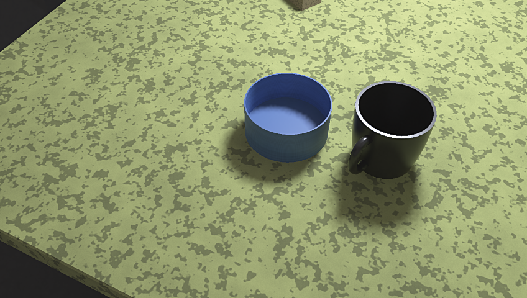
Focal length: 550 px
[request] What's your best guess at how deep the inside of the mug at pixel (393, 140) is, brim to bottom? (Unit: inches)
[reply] 3.0
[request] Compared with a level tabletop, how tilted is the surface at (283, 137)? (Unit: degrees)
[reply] 89
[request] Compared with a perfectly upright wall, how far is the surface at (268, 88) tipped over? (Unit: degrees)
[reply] 0
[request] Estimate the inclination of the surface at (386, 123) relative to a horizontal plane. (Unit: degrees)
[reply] 81
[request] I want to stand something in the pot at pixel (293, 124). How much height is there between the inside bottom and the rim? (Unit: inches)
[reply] 1.6
